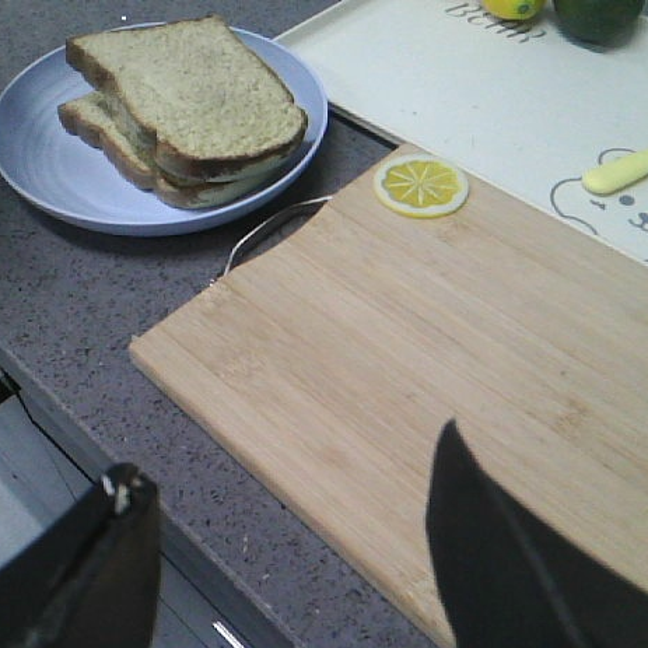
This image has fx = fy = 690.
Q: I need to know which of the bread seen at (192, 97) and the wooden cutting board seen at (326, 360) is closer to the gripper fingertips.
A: It would be the wooden cutting board.
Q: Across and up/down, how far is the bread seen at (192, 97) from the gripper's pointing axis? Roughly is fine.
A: In the gripper's frame, pointing the fingers straight at the bread seen at (192, 97) calls for a shift of 6 cm left and 5 cm up.
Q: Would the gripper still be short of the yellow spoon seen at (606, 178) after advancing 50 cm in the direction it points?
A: no
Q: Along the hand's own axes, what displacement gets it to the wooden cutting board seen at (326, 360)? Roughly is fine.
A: Shift 2 cm right, 7 cm down and 22 cm forward.
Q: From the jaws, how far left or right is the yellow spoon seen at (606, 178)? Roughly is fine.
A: Should be 21 cm right.
